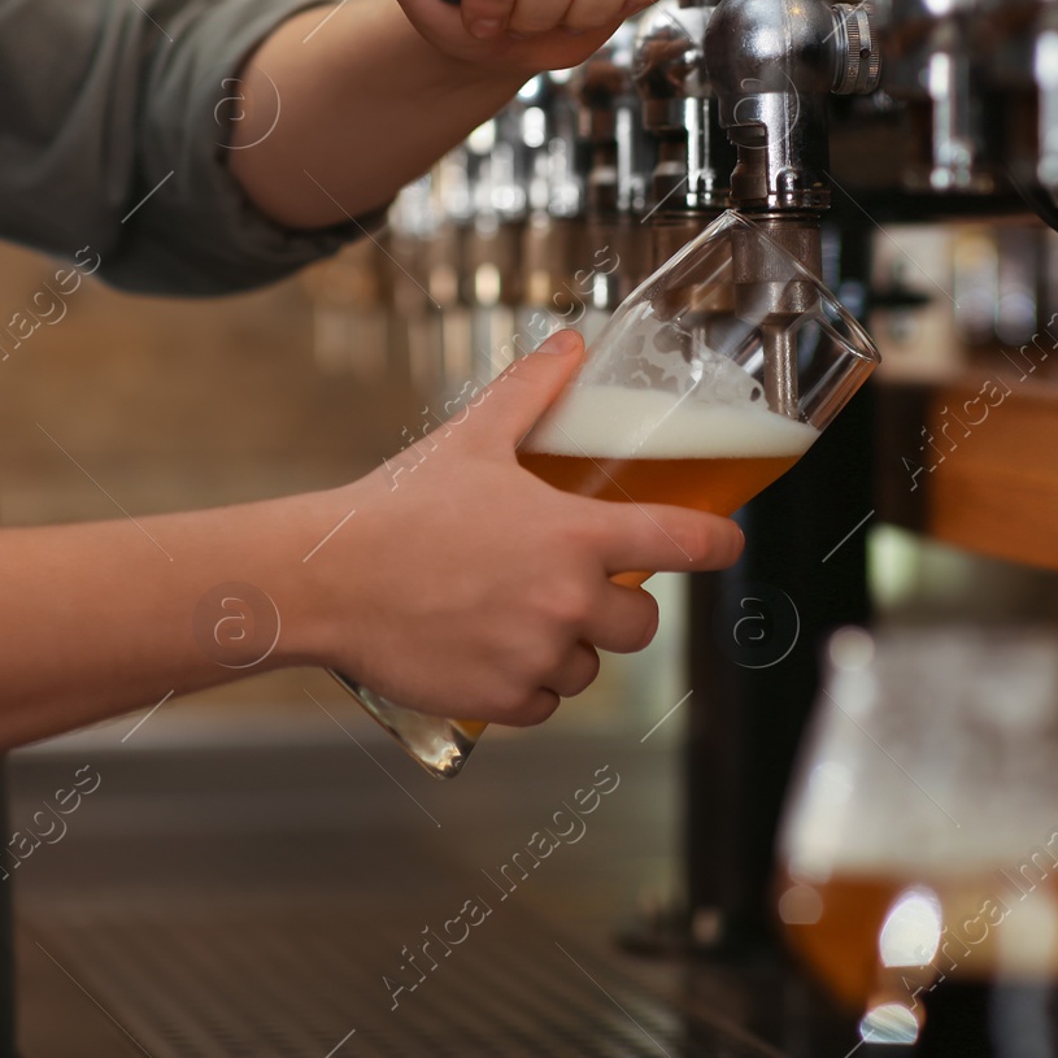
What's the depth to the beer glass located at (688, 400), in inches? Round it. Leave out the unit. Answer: 29
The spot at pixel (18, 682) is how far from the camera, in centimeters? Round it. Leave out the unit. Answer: 71
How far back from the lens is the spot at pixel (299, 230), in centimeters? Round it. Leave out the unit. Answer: 97
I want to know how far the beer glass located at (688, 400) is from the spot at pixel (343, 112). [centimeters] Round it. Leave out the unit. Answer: 22
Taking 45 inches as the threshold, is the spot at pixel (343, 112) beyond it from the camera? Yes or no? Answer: No
